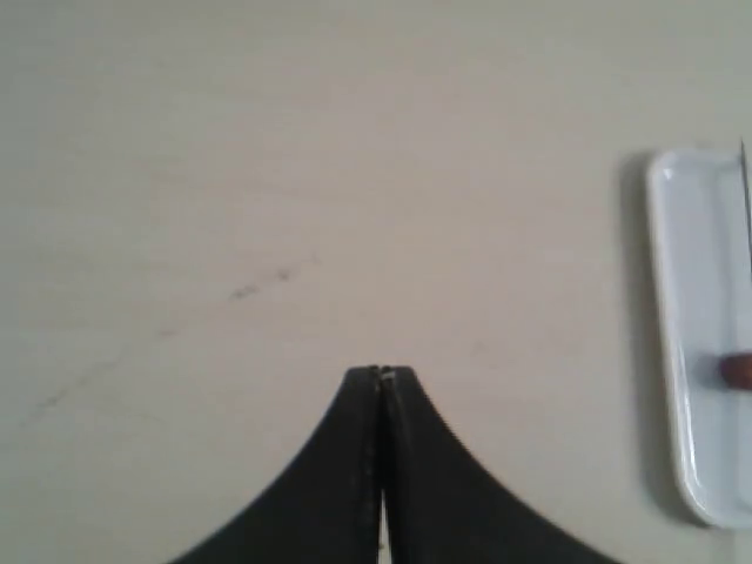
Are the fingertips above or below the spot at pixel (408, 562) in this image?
In the image, the fingertips are above the spot at pixel (408, 562).
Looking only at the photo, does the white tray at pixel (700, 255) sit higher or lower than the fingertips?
The white tray at pixel (700, 255) is higher in the photo.
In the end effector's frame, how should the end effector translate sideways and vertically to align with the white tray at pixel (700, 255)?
Move the gripper 9 inches to the right and 3 inches down.
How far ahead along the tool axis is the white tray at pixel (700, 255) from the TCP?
Around 11 inches to go.
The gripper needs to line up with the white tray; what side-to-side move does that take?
Roughly 9 inches to the right.
